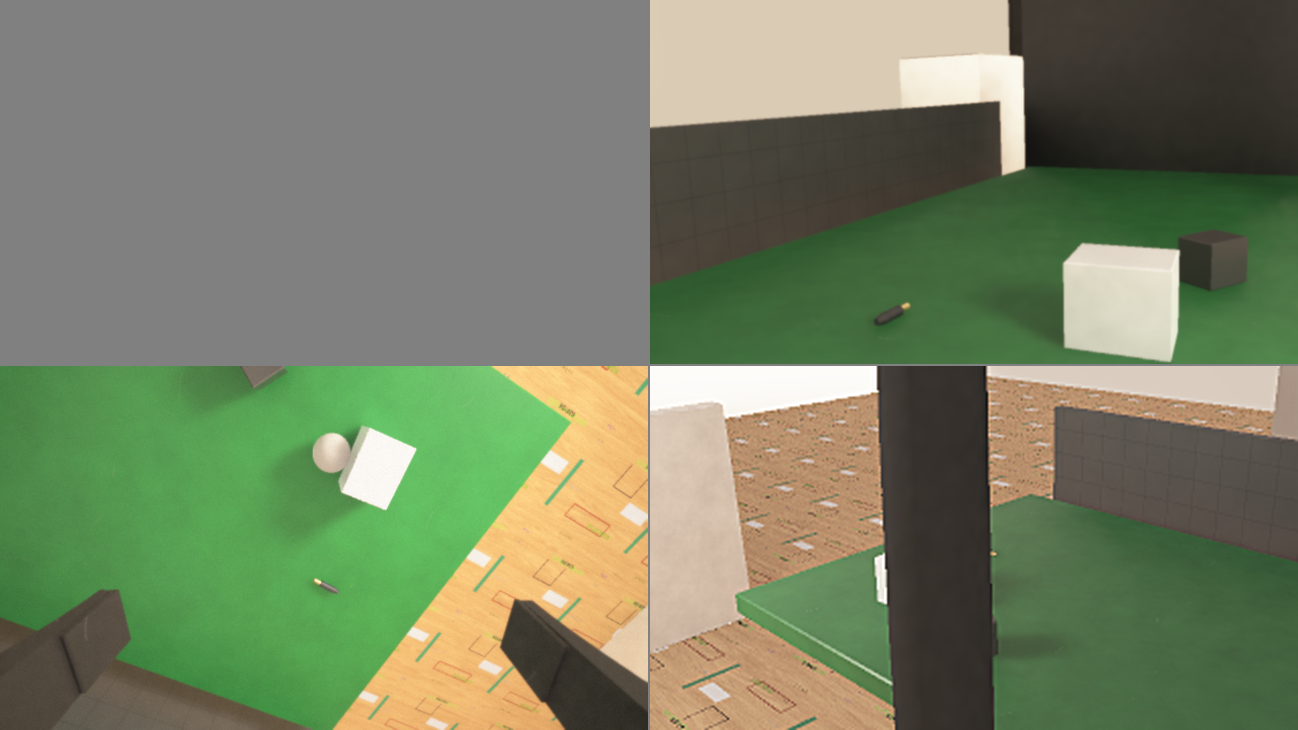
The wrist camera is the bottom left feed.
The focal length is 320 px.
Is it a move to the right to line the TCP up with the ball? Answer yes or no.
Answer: Yes
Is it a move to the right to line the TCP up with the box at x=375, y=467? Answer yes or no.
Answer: Yes
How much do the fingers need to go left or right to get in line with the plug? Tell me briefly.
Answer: For the plug: 0.6 cm to the right.
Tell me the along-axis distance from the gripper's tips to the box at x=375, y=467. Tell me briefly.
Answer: Around 26.1 cm to go.
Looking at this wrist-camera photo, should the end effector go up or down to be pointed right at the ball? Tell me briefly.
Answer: Up, as the camera sees it.
